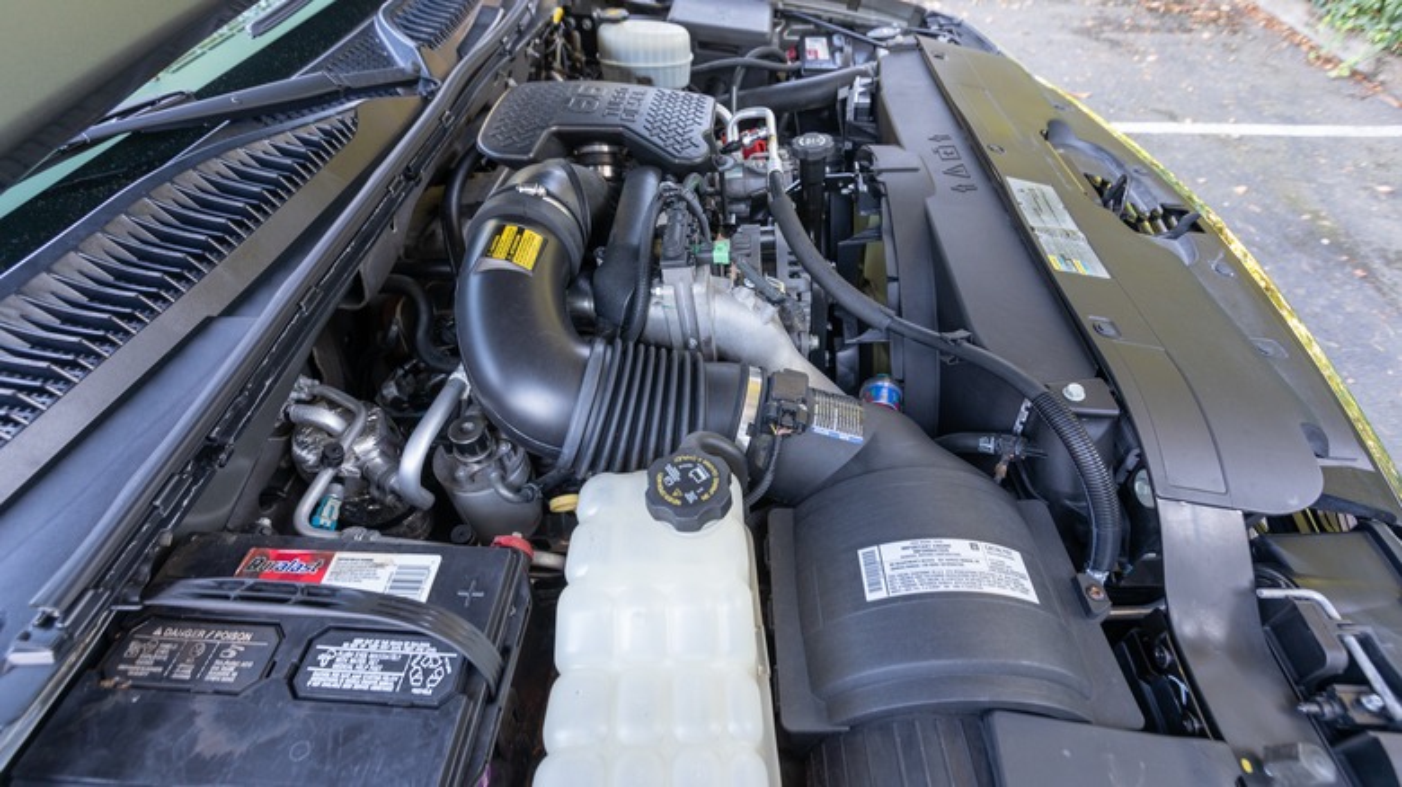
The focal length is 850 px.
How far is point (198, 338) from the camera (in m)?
0.75
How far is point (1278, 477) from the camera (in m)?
0.76
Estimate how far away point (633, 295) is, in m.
0.98
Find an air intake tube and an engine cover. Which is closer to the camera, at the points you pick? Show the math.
Air intake tube: pixel (549, 347), depth ≈ 84.0 cm
Engine cover: pixel (597, 123), depth ≈ 117.3 cm
Depths: 84.0 < 117.3
Answer: air intake tube
